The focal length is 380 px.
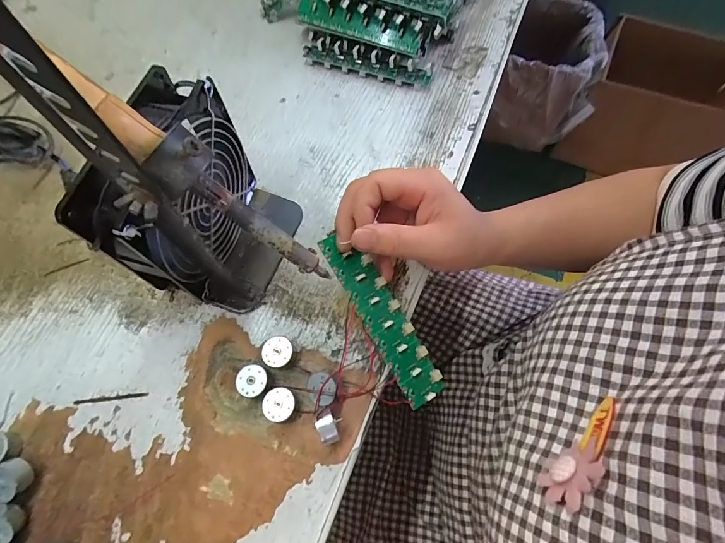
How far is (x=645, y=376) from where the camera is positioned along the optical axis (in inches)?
8.02

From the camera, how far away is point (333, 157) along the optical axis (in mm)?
361

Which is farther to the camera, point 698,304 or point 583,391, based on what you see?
point 583,391

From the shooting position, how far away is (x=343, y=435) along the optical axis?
0.27m

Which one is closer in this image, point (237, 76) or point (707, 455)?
point (707, 455)

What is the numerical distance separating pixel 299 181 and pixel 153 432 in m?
0.23

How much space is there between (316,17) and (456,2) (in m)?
0.15

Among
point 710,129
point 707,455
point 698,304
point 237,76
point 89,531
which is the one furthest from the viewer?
point 710,129

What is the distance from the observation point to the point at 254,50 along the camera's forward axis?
42.0 centimetres

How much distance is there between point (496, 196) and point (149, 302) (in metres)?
1.22

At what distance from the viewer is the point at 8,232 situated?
12.95 inches

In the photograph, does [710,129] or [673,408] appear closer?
[673,408]

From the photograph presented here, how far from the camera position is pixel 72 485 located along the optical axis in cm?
26.0

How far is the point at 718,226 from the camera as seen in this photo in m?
0.21

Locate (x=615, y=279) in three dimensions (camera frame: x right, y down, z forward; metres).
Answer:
(0.165, 0.005, 0.247)

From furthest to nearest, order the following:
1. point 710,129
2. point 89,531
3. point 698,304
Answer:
point 710,129 > point 89,531 > point 698,304

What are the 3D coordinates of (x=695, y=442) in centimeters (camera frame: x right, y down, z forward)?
(13.9, 7.1, 15.7)

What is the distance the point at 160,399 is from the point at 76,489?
74mm

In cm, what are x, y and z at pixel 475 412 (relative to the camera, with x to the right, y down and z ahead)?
(9.9, 12.5, 33.3)

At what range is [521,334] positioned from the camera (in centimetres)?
40.9

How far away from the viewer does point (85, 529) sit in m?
0.25

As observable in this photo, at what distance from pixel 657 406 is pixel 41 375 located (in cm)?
39.7

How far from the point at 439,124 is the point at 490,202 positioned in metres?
1.03
